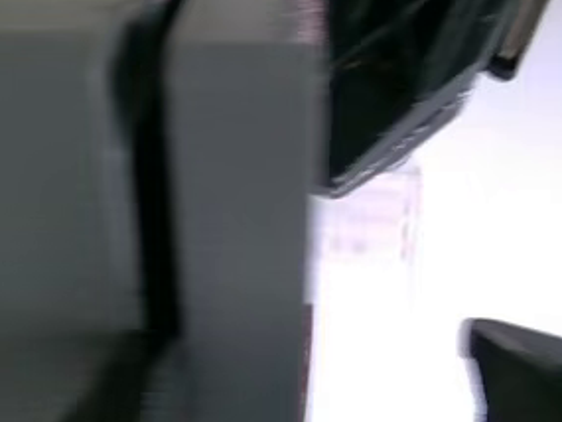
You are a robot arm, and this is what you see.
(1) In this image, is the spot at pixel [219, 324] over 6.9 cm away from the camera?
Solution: Yes
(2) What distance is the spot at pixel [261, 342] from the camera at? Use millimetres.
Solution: Approx. 91 mm
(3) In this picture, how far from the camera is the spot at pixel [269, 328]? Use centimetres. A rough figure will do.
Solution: Approx. 9 cm
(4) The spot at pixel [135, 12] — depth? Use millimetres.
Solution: Approx. 81 mm
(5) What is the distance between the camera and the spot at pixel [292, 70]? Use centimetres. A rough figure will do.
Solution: Approx. 8 cm
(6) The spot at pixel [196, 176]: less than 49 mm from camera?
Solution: No
